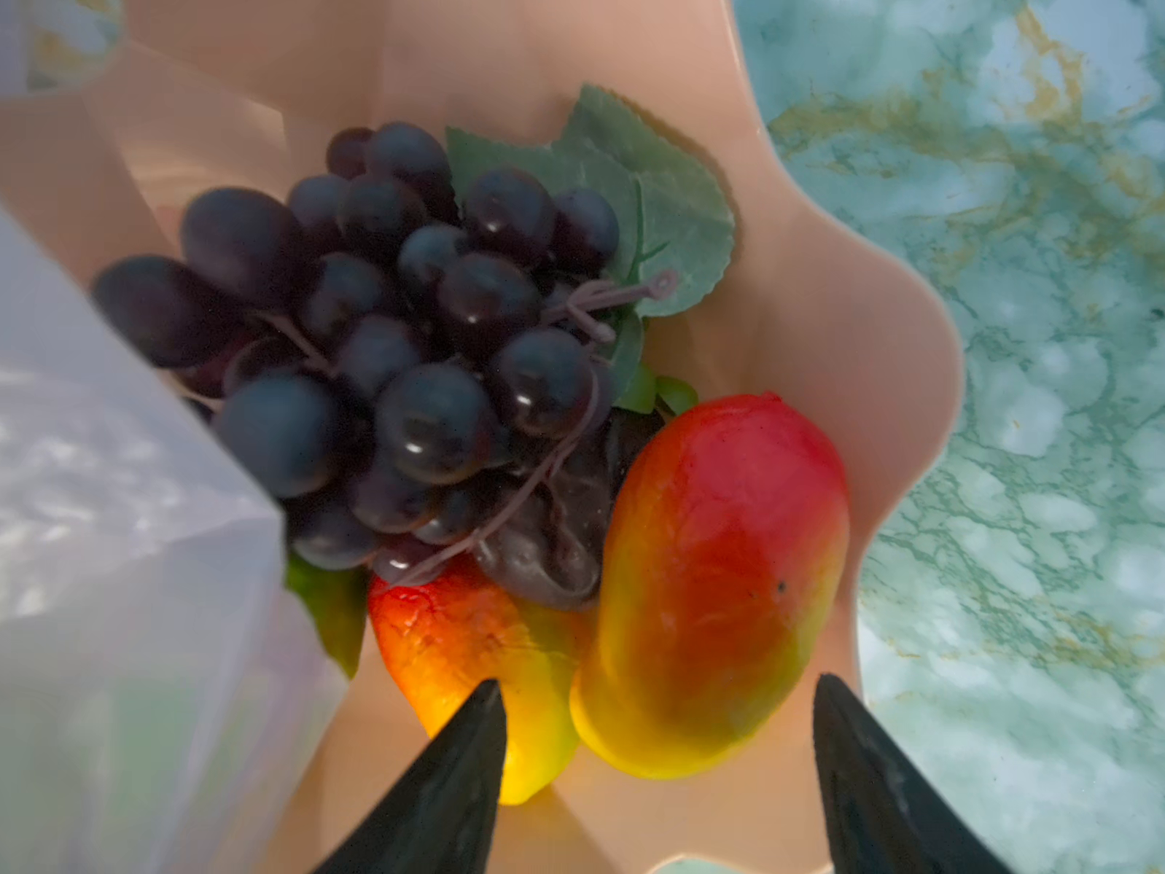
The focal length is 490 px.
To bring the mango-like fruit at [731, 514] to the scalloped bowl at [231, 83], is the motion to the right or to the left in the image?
Left.

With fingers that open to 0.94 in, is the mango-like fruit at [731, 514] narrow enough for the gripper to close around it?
No.

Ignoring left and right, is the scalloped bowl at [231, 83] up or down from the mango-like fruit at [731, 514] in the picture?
Up.

